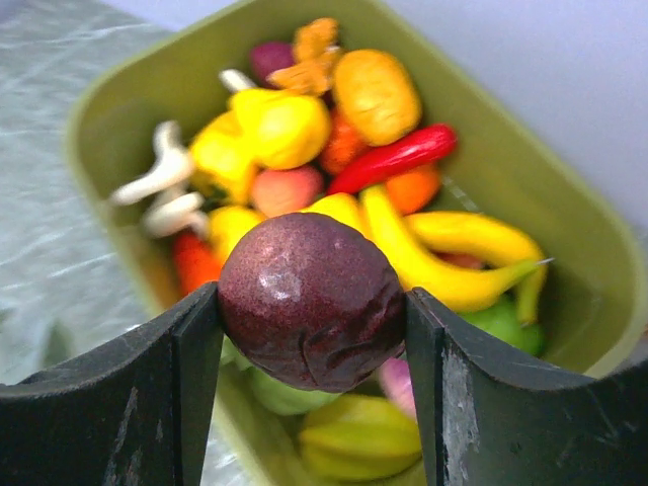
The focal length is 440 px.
**Question:** I want to know how far the surface at (89, 342) is from the camera.
**Answer:** About 430 mm

**Question:** What's the 3D distance the surface at (89, 342) to the surface at (140, 281)?
**Answer:** About 204 mm

**Question:** Is the surface at (140, 281) nearer to the camera than the surface at (185, 161), or the other way round?
**Answer:** The surface at (140, 281)

